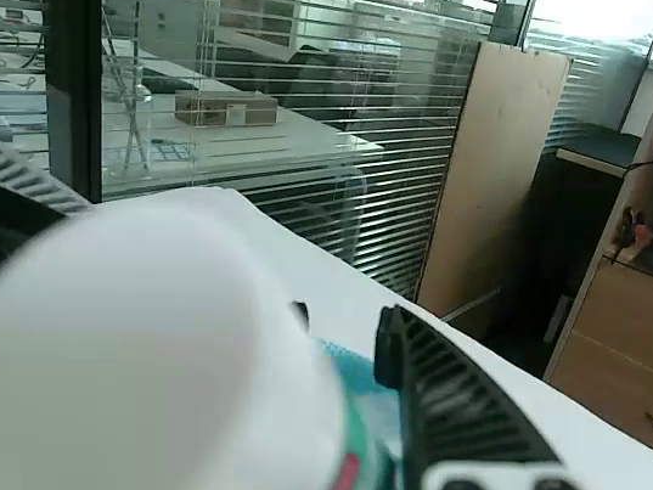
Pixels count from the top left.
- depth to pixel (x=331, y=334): 0.62 meters.
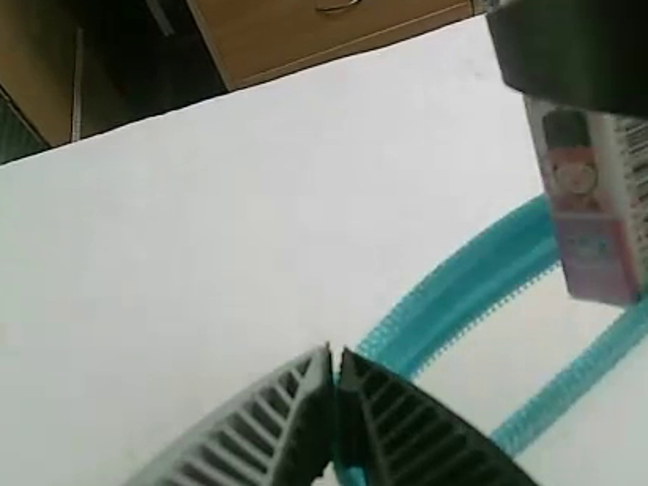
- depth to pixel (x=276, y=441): 0.11 meters.
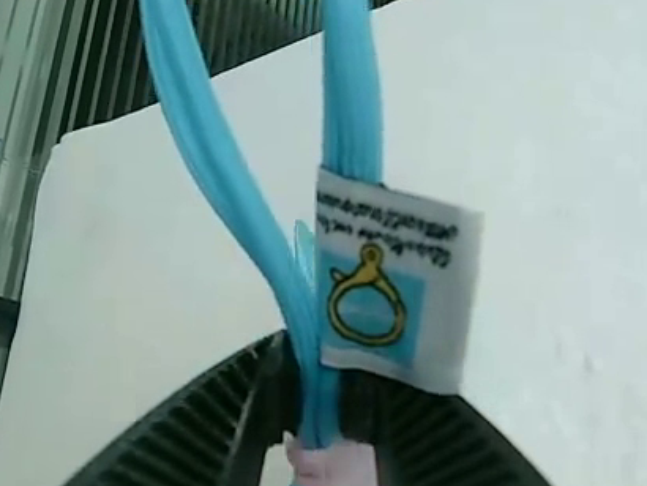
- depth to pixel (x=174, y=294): 0.68 meters.
